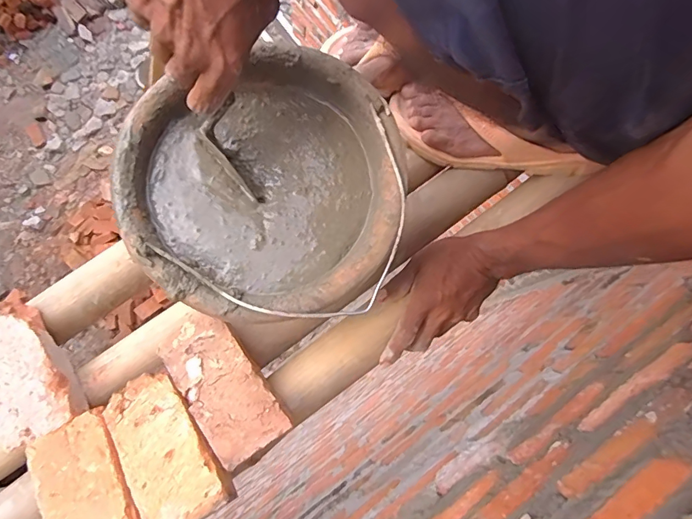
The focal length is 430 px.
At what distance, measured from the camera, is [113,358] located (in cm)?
48.5

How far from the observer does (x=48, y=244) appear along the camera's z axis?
2.33 meters

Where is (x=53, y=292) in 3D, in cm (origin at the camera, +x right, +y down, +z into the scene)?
(-34.9, 3.9, 48.9)

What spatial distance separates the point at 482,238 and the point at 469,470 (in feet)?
1.02

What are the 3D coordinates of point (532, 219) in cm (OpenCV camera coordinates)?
(16.3, -3.5, 39.8)

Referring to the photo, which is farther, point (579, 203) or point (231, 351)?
point (231, 351)

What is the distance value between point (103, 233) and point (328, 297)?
2287mm

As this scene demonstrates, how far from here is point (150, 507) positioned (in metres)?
0.39

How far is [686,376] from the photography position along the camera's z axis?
450 mm

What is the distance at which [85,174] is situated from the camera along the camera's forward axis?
2481 millimetres

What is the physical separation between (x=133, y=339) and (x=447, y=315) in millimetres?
362

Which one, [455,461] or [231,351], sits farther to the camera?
[455,461]

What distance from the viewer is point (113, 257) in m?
0.51

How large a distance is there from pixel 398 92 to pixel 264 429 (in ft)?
1.42

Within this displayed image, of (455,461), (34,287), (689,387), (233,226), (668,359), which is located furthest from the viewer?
(34,287)

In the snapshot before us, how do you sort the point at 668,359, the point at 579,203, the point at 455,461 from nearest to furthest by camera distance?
the point at 579,203
the point at 668,359
the point at 455,461

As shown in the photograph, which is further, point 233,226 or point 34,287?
point 34,287

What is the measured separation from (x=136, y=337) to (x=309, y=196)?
10.92 inches

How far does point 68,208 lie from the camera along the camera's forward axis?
2.41 metres

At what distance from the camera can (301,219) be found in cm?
39.9

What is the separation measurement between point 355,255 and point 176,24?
0.713 feet

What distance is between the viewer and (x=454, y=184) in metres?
0.55

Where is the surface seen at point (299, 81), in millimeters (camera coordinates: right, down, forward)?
(-45, -168, 405)
